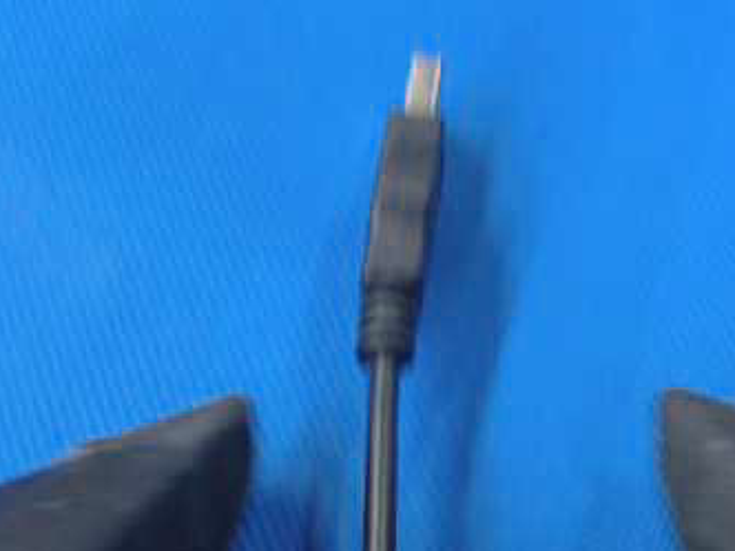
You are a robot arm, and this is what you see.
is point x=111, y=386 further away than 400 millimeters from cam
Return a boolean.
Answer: False
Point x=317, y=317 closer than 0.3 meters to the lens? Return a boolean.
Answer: True
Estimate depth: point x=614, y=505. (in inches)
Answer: 6.7 inches.
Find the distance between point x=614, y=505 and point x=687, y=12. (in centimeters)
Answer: Estimated: 8.6 centimeters.
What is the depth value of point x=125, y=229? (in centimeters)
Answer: I'd say 19.1 centimeters.
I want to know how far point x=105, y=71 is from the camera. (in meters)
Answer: That's 0.206 meters.
